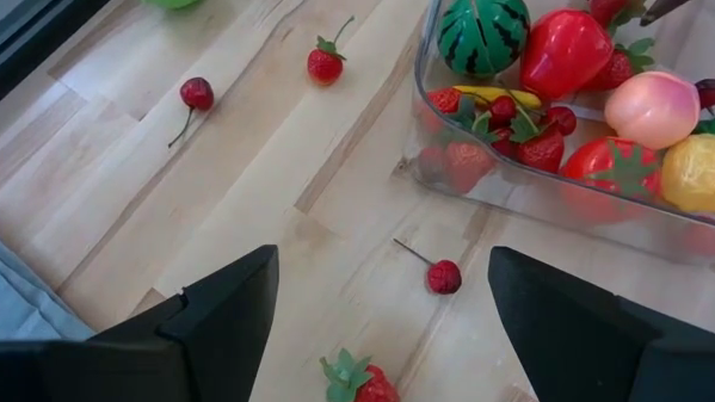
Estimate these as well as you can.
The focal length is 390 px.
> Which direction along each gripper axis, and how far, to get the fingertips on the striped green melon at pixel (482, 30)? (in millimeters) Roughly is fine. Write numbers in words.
Right by seventy-six millimetres, up by seventy-one millimetres, forward by one hundred seventy-eight millimetres
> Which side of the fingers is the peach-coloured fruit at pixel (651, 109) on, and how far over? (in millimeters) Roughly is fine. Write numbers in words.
Right by one hundred eighty-seven millimetres
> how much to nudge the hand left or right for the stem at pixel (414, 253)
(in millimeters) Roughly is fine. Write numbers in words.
Right by thirty-three millimetres
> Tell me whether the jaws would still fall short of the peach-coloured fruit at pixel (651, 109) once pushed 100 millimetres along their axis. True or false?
True
